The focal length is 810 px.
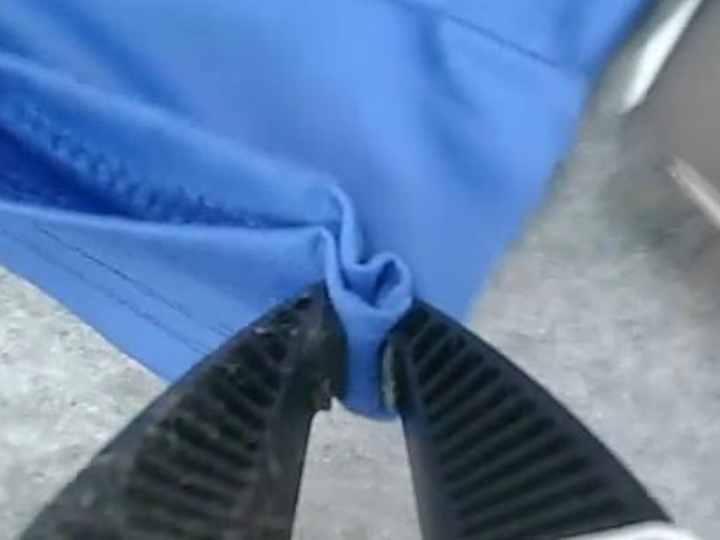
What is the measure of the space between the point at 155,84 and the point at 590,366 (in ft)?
0.384

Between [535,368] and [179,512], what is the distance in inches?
4.70

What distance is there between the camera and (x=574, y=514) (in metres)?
0.086

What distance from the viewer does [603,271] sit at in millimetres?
183

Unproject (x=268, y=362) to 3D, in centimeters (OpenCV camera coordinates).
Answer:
(-1.3, 1.3, 11.5)

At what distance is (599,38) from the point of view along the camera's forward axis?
0.156 meters

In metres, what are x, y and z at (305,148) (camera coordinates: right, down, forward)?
(-0.011, -0.024, 0.162)

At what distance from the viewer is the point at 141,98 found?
16.0 cm

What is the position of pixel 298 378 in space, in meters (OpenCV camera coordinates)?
(-0.008, 0.015, 0.115)

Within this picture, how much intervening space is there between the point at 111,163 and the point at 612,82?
103 millimetres

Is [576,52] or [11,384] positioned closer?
[576,52]

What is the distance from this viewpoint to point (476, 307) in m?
0.185

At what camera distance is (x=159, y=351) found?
176 mm

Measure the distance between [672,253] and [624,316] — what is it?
0.060ft

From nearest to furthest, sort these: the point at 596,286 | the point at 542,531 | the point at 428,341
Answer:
the point at 542,531
the point at 428,341
the point at 596,286

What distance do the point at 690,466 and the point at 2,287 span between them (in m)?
0.168

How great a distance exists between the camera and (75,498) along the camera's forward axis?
90 millimetres

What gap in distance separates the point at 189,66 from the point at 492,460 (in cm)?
10.1

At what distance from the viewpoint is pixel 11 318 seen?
7.12 inches

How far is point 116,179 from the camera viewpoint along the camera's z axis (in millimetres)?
162

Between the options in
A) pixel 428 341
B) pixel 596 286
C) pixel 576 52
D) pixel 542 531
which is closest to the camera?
pixel 542 531

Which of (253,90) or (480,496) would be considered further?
(253,90)

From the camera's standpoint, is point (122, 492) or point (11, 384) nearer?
point (122, 492)
